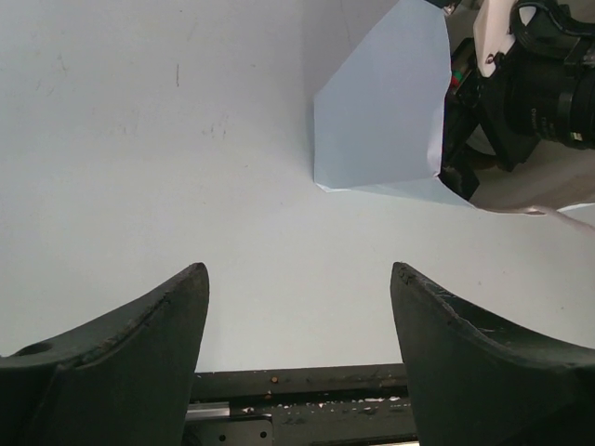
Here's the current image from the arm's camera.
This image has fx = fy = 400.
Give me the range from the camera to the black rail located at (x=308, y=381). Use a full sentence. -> The camera sees the black rail located at (x=308, y=381) at a depth of 0.424 meters.
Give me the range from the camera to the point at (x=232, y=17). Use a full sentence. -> The camera sees the point at (x=232, y=17) at a depth of 0.458 meters.
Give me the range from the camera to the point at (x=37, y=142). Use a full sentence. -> The camera sees the point at (x=37, y=142) at a depth of 0.402 meters.
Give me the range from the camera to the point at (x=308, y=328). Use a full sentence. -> The camera sees the point at (x=308, y=328) at a depth of 0.428 meters.
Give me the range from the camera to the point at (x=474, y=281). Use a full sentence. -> The camera sees the point at (x=474, y=281) at a depth of 0.471 meters.
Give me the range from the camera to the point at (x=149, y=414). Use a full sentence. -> The camera sees the point at (x=149, y=414) at a depth of 0.092 meters.
